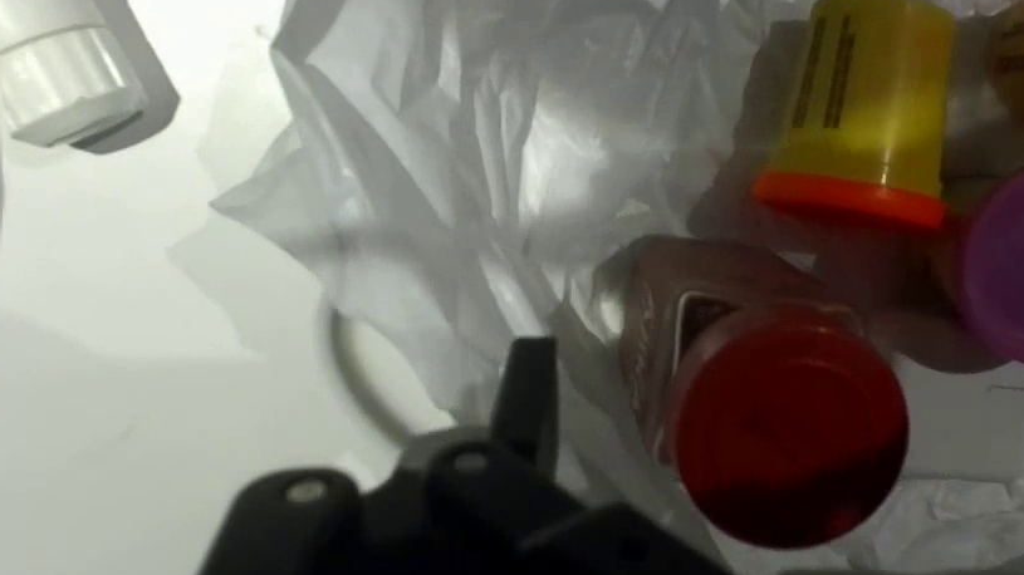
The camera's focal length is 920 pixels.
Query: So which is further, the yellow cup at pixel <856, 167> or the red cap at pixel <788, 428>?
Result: The yellow cup.
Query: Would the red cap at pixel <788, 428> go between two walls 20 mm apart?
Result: No.
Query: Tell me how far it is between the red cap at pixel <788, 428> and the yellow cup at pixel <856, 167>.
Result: 0.083 m.
